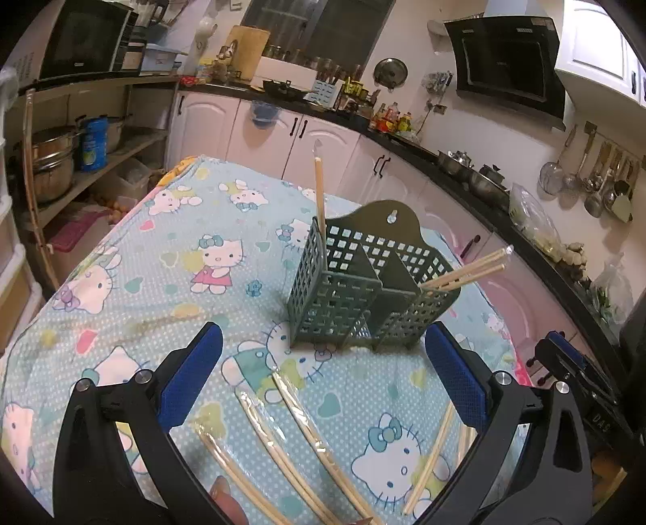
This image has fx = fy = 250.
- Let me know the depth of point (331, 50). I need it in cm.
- About 155.3 cm from the camera.
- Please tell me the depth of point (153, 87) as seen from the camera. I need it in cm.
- Looks like 97.7 cm.
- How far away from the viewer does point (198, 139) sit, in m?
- Its depth is about 1.303 m.
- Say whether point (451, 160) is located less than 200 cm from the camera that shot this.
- yes
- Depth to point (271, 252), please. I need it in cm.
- That's 37.0 cm.
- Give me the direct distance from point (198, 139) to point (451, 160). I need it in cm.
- I'd say 141.3 cm.
